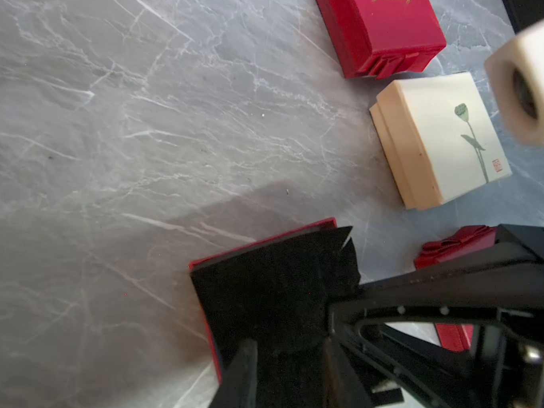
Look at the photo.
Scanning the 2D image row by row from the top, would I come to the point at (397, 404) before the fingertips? No.
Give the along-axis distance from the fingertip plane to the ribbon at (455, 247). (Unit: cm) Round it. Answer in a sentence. The approach depth from the fingertips to the ribbon at (455, 247) is about 11 cm.
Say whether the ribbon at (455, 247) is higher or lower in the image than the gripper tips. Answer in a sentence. The ribbon at (455, 247) is higher in the image.
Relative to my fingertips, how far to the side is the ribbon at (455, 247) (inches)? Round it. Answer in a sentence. Centering the tool tip on the ribbon at (455, 247) calls for a sideways translation of 5 in right.
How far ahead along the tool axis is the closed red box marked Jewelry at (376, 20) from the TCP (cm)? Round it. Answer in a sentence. The axial distance from the jaws to the closed red box marked Jewelry at (376, 20) is 17 cm.
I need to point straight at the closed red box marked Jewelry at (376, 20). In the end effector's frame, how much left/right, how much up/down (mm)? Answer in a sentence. The sideways and vertical offset from the gripper's axis to the closed red box marked Jewelry at (376, 20) is 62 mm right and 109 mm up.
